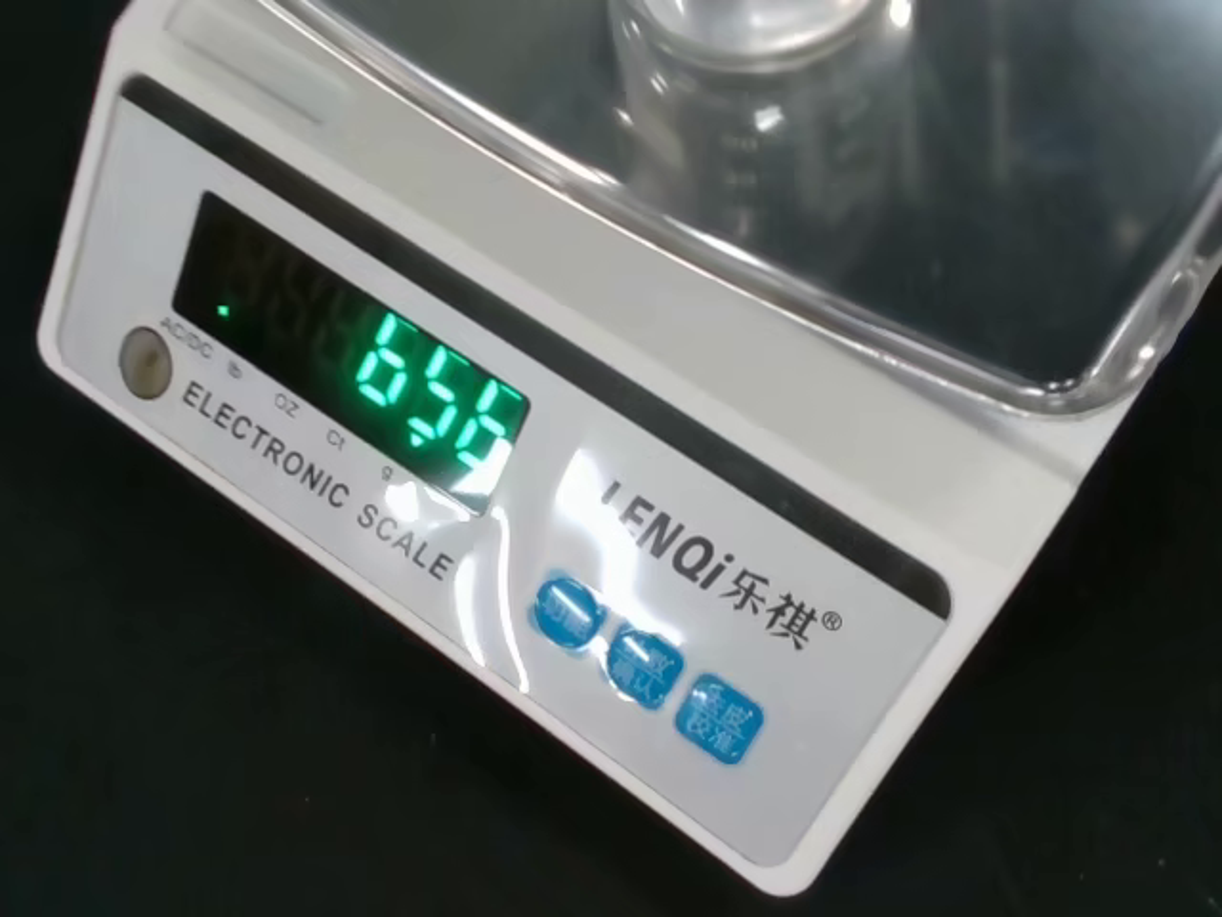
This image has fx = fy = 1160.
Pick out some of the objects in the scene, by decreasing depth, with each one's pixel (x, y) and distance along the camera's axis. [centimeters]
1. white electronic scale: [703, 383]; 19.0 cm
2. clear glass container: [1007, 203]; 17.1 cm

